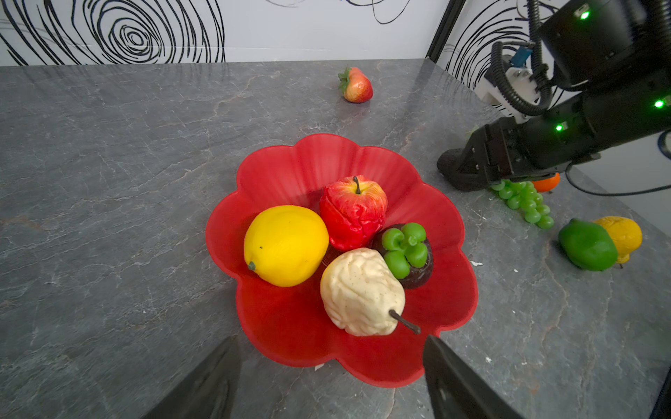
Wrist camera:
Tell me the x, y and z of the red apple as seen from the camera, in centimeters, with x right, y up, z backward.
(1.8, 0.9, -21.9)
